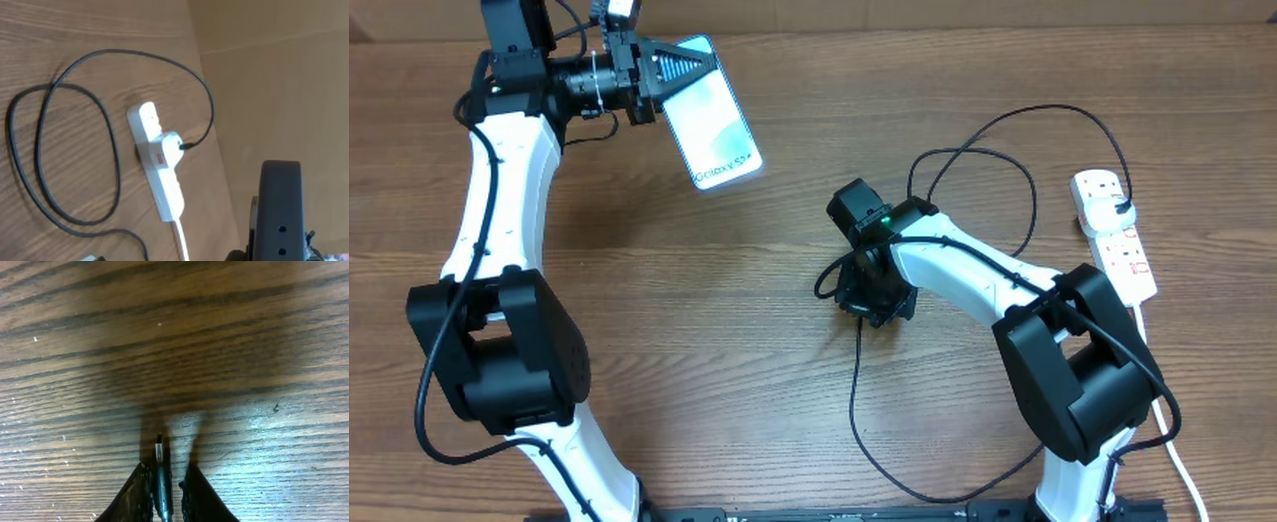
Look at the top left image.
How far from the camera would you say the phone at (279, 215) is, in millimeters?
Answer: 87
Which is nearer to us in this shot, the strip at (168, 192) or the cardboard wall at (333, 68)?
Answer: strip
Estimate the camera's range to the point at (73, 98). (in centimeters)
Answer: 53.8
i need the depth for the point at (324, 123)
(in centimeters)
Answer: 96.8
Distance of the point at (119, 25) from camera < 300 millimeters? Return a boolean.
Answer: false
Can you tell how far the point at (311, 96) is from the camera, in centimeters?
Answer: 96.5
